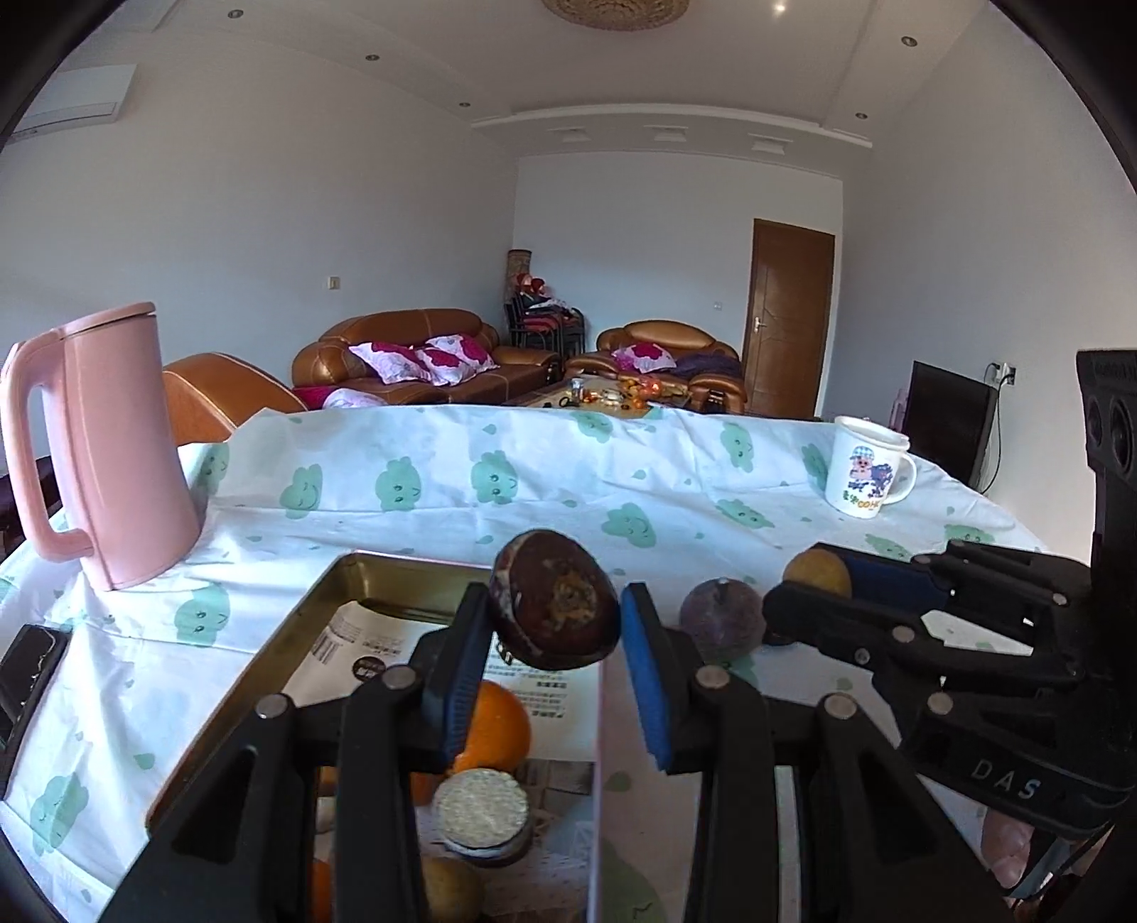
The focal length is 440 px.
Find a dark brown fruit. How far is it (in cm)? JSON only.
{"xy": [553, 601], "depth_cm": 11.0}
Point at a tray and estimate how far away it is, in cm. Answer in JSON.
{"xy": [283, 639], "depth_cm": 16.7}
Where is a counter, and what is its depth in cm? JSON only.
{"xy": [497, 489], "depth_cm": 40.6}
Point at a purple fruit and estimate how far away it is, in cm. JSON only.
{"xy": [722, 616], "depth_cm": 20.9}
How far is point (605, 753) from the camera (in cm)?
17.1
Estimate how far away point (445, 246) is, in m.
3.38
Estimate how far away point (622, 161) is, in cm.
363.8
